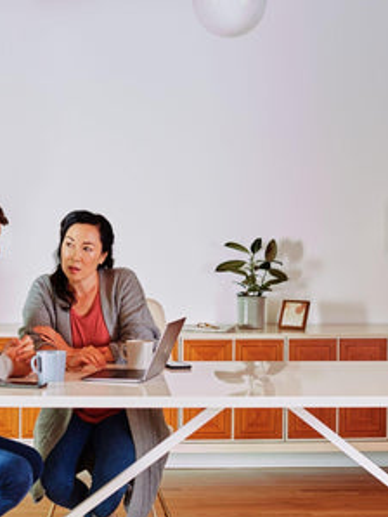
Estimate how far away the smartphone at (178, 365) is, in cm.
332.8
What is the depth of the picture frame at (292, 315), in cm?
521.5
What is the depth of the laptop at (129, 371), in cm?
303.7
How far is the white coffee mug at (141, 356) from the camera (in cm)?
322.1
